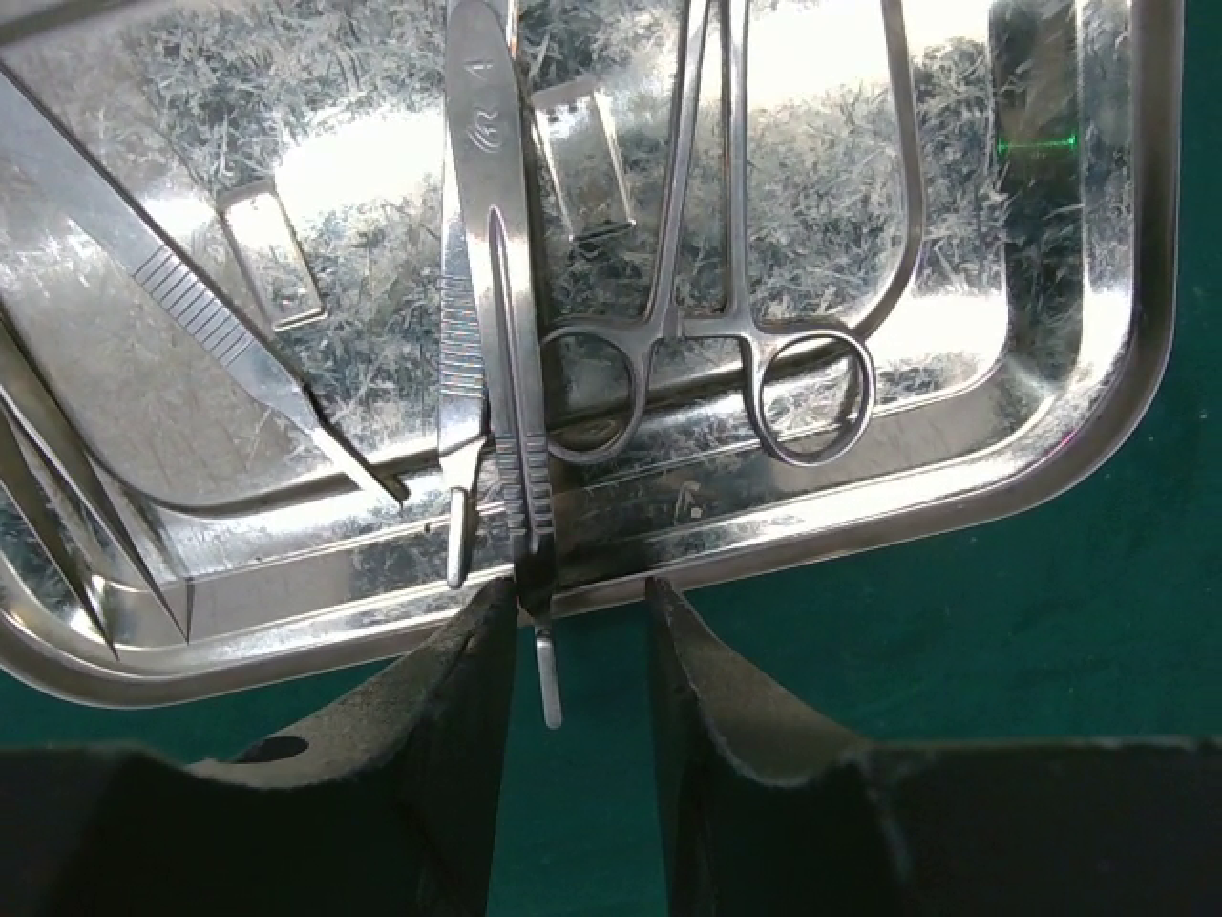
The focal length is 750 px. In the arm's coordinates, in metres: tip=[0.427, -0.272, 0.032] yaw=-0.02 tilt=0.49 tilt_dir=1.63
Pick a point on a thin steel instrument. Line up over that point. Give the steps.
Thin steel instrument: at (35, 144)
Where the gripper would land: (587, 558)
Error right in the image ≈ -0.100 m
Error up in the image ≈ 0.081 m
Image right, in the arm's axes = (cos(yaw), sin(yaw)) = (cos(-0.02), sin(-0.02)) = (1.000, -0.020)
Image up, in the arm's axes = (-sin(yaw), cos(yaw)) = (0.020, 1.000)
Move = error right × image right + error up × image up = -0.100 × (1.000, -0.020) + 0.081 × (0.020, 1.000) = (-0.098, 0.083) m
New position = tip + move = (0.427, -0.272) + (-0.098, 0.083) = (0.329, -0.189) m
Distance to move = √((-0.098)² + 0.083²) = 0.128 m
Lined up to begin with (within 0.02 m)? 0.128 ≥ 0.02, so no
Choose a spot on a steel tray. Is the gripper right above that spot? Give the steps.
Steel tray: at (1024, 342)
Where the gripper would land: (587, 558)
Error right in the image ≈ 0.086 m
Error up in the image ≈ 0.047 m
Image right, in the arm's axes = (cos(yaw), sin(yaw)) = (cos(-0.02), sin(-0.02)) = (1.000, -0.020)
Image up, in the arm's axes = (-sin(yaw), cos(yaw)) = (0.020, 1.000)
Move = error right × image right + error up × image up = 0.086 × (1.000, -0.020) + 0.047 × (0.020, 1.000) = (0.087, 0.045) m
New position = tip + move = (0.427, -0.272) + (0.087, 0.045) = (0.514, -0.227) m
Distance to move = √(0.087² + 0.045²) = 0.098 m
Lined up (within 0.02 m)? 0.098 ≥ 0.02, so no
